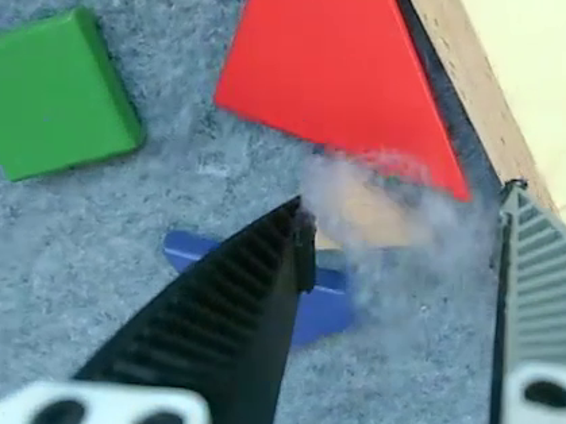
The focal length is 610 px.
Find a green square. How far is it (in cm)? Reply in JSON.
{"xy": [42, 88], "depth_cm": 14.3}
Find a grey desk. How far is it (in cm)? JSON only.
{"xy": [22, 284], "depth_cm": 17.6}
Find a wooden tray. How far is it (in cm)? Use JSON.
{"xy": [447, 27], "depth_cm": 13.5}
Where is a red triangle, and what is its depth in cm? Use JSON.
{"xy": [332, 27], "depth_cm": 13.6}
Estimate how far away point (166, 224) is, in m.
0.167
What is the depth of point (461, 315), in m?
0.176
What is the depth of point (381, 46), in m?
0.137
